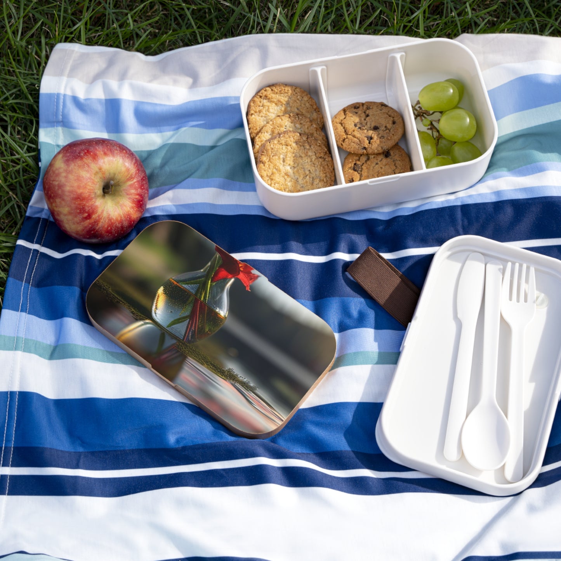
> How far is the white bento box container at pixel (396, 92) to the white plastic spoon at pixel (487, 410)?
roughly 25.3 centimetres
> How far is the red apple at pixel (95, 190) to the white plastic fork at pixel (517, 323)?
roughly 32.0 centimetres
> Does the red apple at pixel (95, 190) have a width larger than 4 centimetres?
Yes
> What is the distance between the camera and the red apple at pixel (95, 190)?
Roughly 64.1 centimetres.
